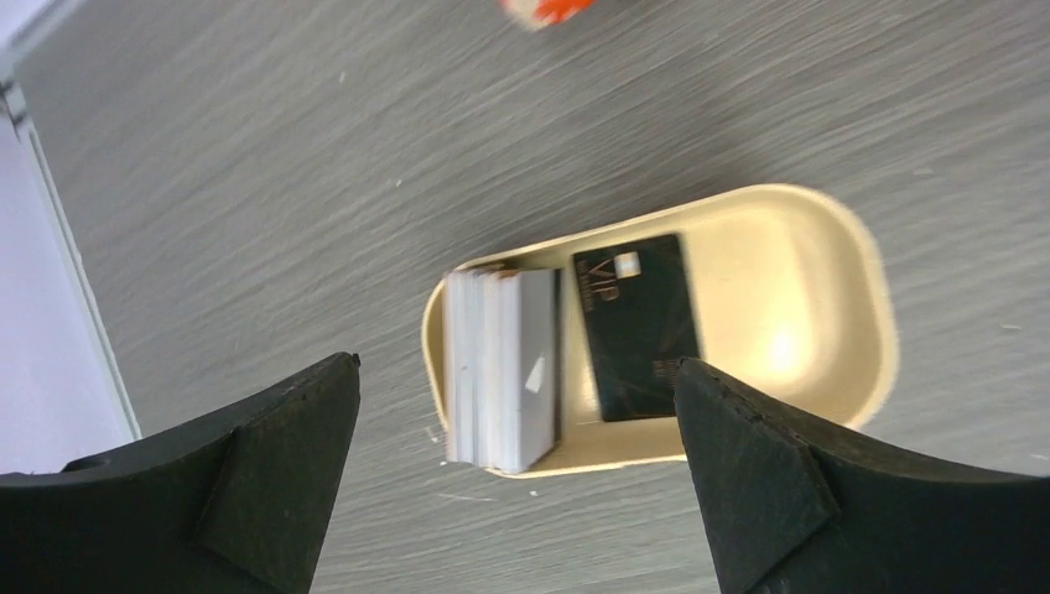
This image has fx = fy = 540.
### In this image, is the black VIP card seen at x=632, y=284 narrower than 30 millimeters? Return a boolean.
false

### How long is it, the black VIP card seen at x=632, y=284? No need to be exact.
85 millimeters or so.

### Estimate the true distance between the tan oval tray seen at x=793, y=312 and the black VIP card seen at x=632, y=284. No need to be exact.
It's about 72 millimeters.

